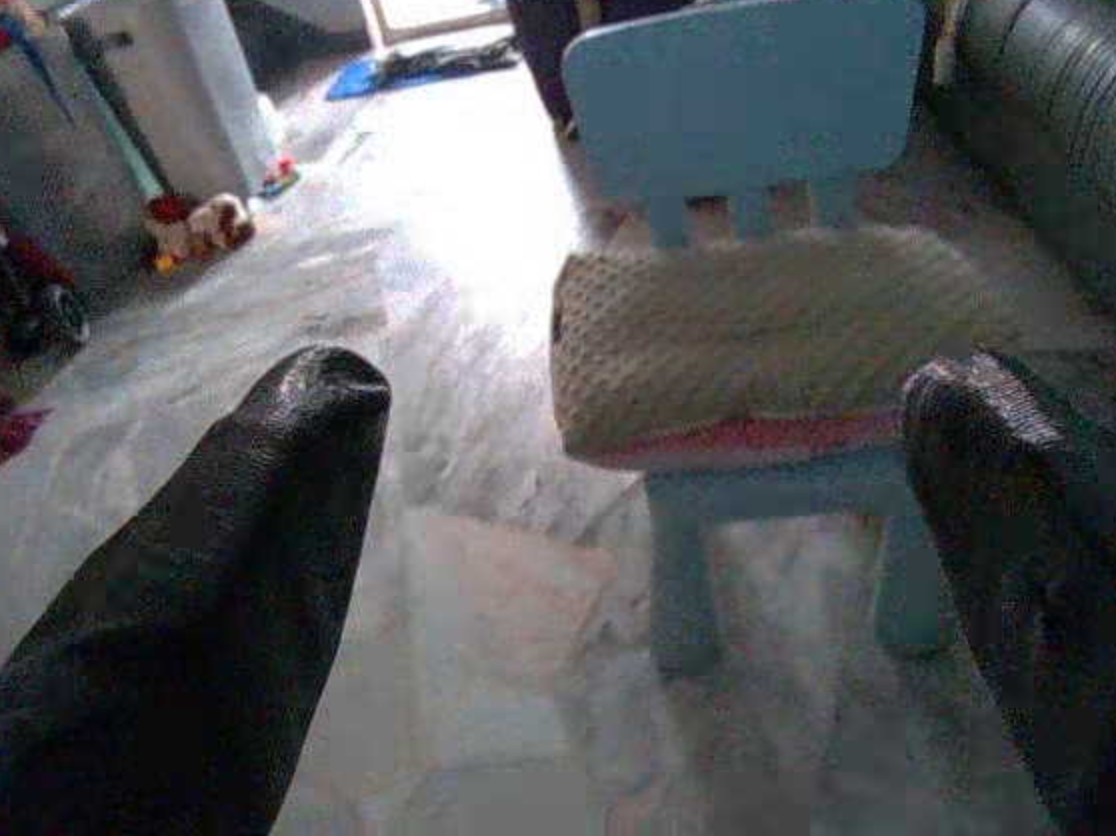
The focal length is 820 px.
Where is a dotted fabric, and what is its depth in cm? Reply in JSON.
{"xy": [811, 325], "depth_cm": 76.2}
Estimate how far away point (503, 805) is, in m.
0.875
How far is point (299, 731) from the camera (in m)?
0.077
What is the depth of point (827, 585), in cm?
101.0
